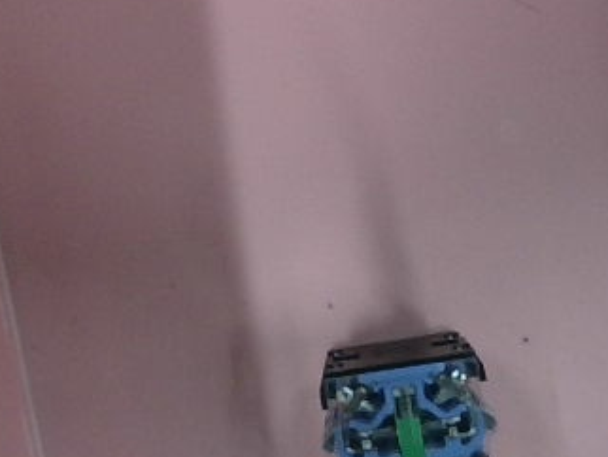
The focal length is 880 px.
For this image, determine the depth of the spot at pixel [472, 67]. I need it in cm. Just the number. 20.3
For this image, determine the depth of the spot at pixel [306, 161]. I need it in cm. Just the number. 20.6
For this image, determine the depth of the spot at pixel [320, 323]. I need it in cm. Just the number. 20.9
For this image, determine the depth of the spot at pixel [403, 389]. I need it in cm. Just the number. 18.1
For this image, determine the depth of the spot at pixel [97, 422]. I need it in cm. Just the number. 21.1
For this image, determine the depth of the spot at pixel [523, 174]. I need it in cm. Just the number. 20.4
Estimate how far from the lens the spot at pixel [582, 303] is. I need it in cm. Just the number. 20.6
